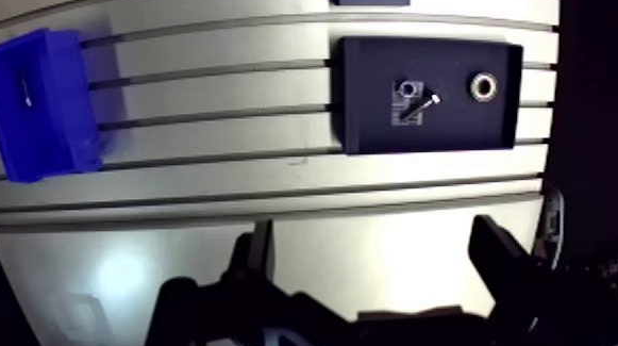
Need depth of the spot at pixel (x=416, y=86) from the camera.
approximately 17.2 inches
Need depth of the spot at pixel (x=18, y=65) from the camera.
approximately 15.2 inches
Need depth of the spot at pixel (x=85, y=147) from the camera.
approximately 15.5 inches
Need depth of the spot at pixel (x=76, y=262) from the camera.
approximately 19.1 inches
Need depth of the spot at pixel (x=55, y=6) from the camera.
approximately 14.9 inches
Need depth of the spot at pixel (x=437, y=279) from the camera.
approximately 21.3 inches
